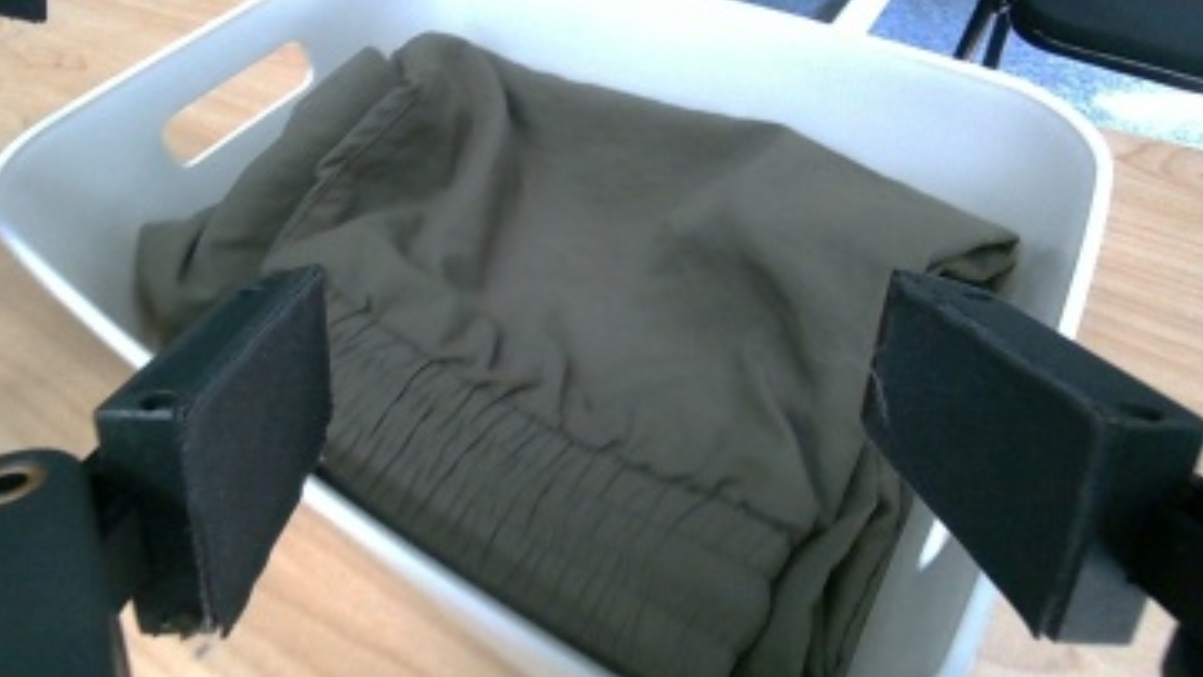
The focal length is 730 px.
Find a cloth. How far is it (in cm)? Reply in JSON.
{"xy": [608, 255], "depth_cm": 27.2}
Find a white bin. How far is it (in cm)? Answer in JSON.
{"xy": [954, 128], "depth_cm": 21.8}
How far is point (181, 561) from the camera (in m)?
0.065
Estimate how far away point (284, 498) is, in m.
0.082
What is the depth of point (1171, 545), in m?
0.062
